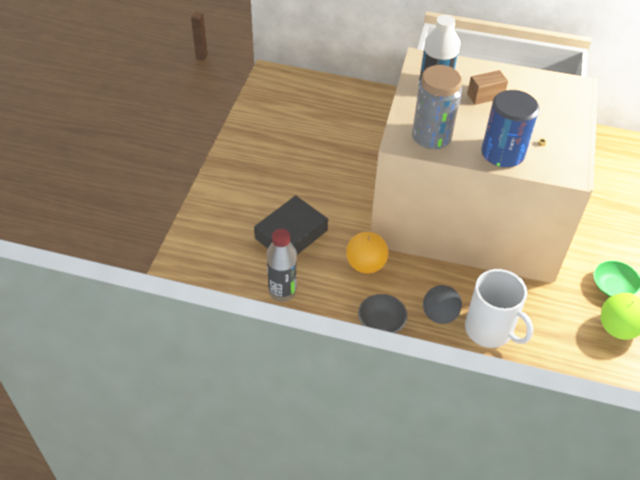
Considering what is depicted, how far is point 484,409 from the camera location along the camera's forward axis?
792 mm

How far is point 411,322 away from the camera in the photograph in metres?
1.423

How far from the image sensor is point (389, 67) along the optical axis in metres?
1.810

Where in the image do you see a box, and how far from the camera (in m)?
[295, 221], 1.518 m

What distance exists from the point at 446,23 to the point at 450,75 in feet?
0.394

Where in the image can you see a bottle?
[281, 267]

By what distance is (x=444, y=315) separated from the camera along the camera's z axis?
4.519ft

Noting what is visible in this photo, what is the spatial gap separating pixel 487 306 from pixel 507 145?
26.3cm

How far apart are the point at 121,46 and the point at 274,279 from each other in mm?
2181

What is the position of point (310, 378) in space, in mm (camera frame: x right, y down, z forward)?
(-10, 145, 838)

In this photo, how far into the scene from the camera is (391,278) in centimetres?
148.4

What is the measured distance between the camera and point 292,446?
3.200 feet

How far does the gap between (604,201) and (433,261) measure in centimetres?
39.3

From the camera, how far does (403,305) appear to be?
1413mm

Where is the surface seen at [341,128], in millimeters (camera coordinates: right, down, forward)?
(47, -241, 1739)

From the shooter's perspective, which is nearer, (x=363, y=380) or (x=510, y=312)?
(x=363, y=380)

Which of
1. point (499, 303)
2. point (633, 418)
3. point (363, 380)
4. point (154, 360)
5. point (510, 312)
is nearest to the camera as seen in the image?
point (633, 418)

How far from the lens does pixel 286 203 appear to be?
1.547 meters

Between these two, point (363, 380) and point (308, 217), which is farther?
point (308, 217)
